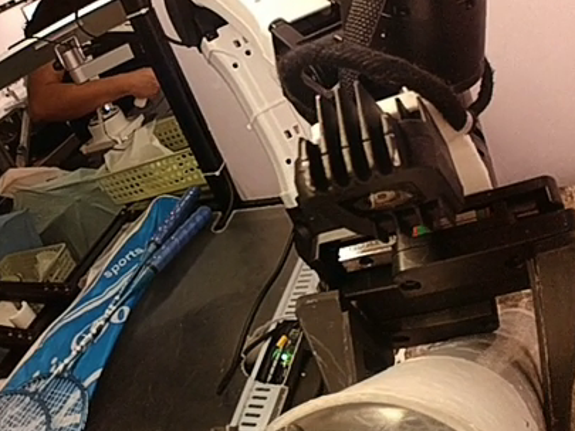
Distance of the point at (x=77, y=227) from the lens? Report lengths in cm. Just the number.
217.9
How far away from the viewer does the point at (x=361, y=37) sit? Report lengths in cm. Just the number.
18.6
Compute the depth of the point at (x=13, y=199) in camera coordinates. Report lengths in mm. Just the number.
2431
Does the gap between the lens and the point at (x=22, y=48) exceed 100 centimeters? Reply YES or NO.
NO.
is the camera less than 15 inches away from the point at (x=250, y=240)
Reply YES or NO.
NO.
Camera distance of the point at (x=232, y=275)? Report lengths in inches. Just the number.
26.6
